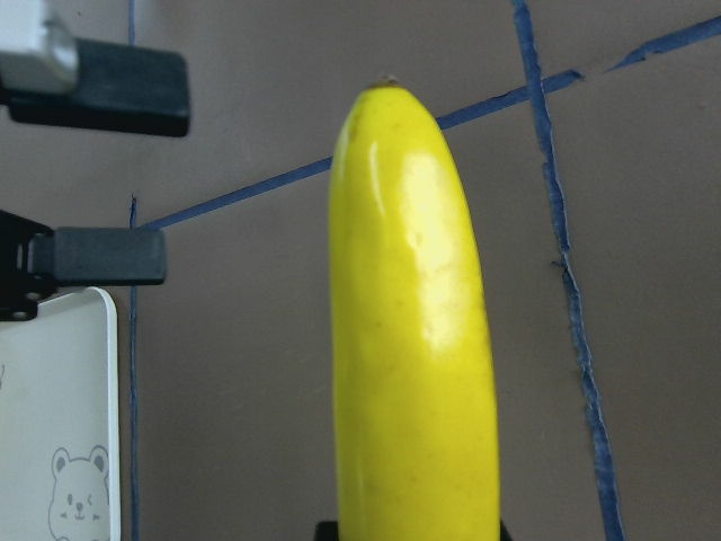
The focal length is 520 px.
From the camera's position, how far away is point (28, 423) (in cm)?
58.2

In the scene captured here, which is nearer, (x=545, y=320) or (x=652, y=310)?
(x=652, y=310)

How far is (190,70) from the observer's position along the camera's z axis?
510 millimetres

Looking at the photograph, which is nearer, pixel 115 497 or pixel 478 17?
pixel 478 17

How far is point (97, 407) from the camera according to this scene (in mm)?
517

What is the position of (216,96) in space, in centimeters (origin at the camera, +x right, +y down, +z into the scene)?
(-13.5, -16.1, 48.5)

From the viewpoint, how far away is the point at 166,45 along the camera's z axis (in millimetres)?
536

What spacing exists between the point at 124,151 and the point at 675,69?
0.501 metres

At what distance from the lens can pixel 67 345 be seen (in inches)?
22.06

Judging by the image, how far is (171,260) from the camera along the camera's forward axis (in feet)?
1.606

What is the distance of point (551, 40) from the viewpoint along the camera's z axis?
32.4 cm

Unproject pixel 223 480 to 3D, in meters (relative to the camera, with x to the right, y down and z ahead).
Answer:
(-0.112, 0.172, 0.422)

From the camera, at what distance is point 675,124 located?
0.282 metres

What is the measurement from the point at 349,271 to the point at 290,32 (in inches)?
15.12

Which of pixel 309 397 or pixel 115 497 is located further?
pixel 115 497

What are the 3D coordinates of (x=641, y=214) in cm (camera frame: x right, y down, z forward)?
(15.4, -3.0, 28.6)

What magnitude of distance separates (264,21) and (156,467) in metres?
0.409

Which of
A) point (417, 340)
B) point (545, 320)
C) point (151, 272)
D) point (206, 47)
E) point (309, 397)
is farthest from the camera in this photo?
point (206, 47)

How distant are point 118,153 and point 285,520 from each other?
40.7 centimetres

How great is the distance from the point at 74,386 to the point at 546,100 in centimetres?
52.0

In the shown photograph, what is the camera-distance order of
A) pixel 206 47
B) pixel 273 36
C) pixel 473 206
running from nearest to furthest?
1. pixel 473 206
2. pixel 273 36
3. pixel 206 47

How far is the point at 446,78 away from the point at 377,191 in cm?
26.8

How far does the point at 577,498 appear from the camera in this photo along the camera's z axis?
0.285 metres
